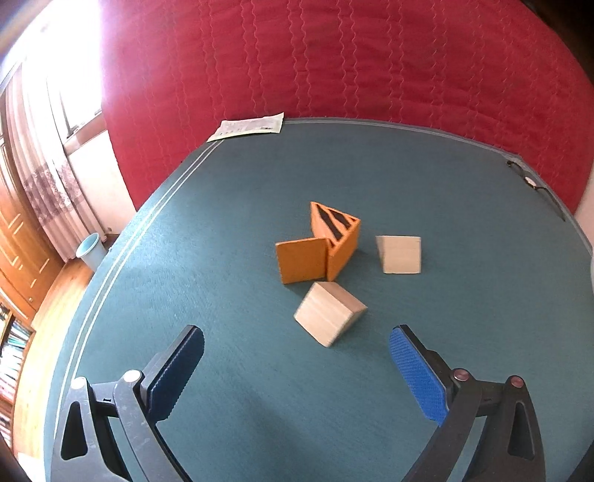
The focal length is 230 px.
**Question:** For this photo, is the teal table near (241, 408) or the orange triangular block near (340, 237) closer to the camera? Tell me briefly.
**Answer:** Should be the teal table.

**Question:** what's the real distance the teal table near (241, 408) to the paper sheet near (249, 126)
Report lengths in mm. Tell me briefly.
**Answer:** Somewhere around 446 mm.

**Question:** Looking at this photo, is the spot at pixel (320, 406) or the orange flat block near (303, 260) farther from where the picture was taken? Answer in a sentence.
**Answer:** I think the orange flat block near (303, 260).

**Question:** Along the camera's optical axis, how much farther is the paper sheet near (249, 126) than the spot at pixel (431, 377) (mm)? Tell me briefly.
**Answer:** About 319 mm.

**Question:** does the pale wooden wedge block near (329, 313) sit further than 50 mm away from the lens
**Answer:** yes

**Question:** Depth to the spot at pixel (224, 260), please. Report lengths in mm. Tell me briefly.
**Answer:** Roughly 179 mm.

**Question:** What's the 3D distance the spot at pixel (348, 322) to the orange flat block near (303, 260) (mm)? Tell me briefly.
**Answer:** approx 47 mm

